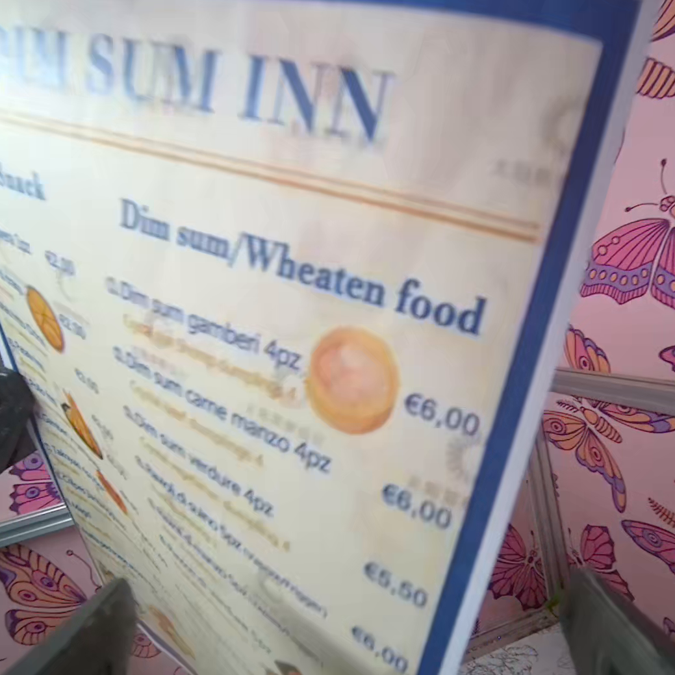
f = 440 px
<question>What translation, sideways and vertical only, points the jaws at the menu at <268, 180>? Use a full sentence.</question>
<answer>The alignment correction needed for the menu at <268, 180> in the tool frame is 1.3 cm left and 8.0 cm up.</answer>
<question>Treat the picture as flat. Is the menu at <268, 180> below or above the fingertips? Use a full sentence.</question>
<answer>In the picture, the menu at <268, 180> is above the fingertips.</answer>
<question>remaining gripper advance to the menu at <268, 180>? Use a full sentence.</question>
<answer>Along where the gripper points, the separation between its tips and the menu at <268, 180> is 0.8 cm.</answer>
